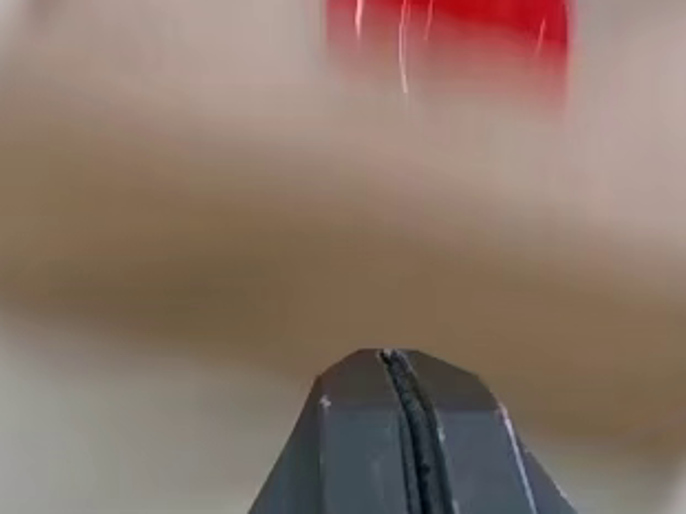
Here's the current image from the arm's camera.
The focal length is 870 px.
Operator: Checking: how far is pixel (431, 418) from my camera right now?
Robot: Pixel (431, 418) appears at a camera distance of 0.073 meters.
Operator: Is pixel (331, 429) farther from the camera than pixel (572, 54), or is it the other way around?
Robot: When pixel (331, 429) and pixel (572, 54) are compared by camera distance, the farther is pixel (572, 54).
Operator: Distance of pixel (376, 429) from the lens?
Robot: Relative to the camera, pixel (376, 429) sits at a depth of 0.070 meters.
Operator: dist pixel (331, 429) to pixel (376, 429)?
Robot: Straight-line distance, pixel (331, 429) to pixel (376, 429): 0.004 meters.
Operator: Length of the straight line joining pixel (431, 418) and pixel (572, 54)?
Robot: The estimated distance from pixel (572, 54) to pixel (431, 418) is 0.096 meters.
